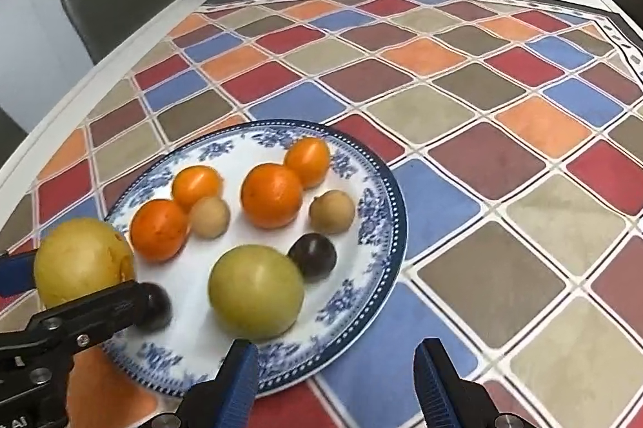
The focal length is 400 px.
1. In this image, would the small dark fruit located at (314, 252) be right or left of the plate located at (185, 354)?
right
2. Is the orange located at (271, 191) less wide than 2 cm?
no
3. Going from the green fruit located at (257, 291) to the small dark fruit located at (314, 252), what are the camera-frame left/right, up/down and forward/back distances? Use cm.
right by 2.5 cm; up by 1.7 cm; forward by 3.0 cm
